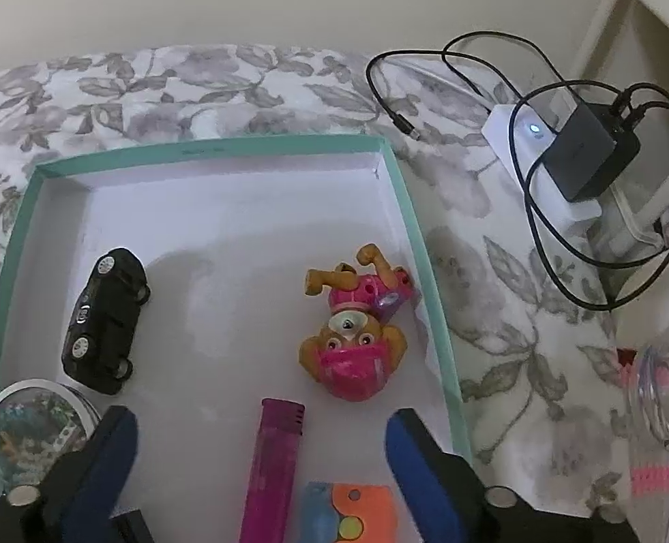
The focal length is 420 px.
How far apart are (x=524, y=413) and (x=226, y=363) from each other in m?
0.17

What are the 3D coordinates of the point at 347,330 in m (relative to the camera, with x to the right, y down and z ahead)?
(0.006, 0.025, 0.180)

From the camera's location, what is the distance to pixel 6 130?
0.876 feet

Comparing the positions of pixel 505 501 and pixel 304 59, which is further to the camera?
pixel 304 59

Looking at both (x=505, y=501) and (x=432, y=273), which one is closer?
(x=505, y=501)

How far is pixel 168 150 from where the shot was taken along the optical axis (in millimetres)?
236

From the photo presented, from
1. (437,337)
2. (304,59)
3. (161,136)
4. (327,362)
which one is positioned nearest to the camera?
(327,362)

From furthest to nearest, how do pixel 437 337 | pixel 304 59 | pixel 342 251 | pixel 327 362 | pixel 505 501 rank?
pixel 304 59, pixel 342 251, pixel 437 337, pixel 327 362, pixel 505 501

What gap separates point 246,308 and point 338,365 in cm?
6.7

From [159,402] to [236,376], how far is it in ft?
0.13

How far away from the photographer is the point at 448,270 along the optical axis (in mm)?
251

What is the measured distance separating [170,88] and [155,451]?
28.1 centimetres

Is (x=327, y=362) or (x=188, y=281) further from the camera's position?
(x=188, y=281)

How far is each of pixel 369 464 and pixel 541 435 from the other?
0.11m

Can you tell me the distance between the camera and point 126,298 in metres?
0.19

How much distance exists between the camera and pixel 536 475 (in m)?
0.20

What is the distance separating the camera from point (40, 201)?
215mm

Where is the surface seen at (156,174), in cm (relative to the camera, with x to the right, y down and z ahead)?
(-11.1, -6.4, 24.6)

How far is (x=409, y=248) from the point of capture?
232 millimetres

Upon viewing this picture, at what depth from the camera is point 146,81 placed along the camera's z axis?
0.31 metres

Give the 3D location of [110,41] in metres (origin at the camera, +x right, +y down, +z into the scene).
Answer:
(-0.222, -0.251, 0.348)

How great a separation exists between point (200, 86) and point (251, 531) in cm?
32.0

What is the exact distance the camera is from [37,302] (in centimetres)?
19.7
